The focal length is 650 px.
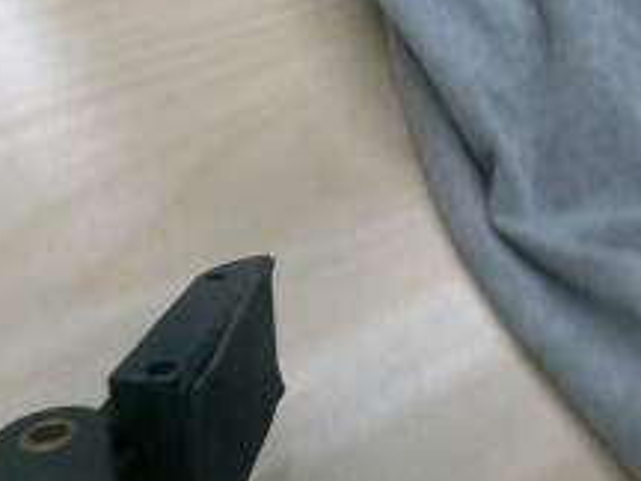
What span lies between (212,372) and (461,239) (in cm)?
8.7

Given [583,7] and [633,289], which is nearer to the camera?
[633,289]

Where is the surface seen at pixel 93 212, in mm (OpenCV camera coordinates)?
(-49, -6, 152)

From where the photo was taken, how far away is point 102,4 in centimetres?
19.1

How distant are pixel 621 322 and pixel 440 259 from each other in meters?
0.042

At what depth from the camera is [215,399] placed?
75 millimetres

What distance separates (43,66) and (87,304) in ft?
0.238

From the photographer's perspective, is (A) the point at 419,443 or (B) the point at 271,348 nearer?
(B) the point at 271,348

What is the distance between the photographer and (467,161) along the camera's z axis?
0.517 feet

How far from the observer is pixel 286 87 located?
174 millimetres

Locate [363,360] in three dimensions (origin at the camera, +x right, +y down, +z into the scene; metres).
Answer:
(0.009, 0.025, 0.131)

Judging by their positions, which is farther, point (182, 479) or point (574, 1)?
point (574, 1)

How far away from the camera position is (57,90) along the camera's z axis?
17.2 cm

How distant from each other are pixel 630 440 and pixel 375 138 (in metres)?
0.092

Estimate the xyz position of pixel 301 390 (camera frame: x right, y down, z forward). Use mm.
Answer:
(-3, 30, 128)

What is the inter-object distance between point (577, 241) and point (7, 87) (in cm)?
14.3

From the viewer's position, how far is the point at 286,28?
187 millimetres

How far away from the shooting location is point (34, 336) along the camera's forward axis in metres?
0.135

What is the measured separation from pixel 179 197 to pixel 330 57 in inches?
2.35

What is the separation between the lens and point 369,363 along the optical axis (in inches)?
5.16

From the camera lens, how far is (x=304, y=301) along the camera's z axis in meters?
0.139

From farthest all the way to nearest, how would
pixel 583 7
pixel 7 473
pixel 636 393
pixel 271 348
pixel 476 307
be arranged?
pixel 583 7 → pixel 476 307 → pixel 636 393 → pixel 271 348 → pixel 7 473

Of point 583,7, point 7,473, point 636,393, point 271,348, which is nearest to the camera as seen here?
point 7,473
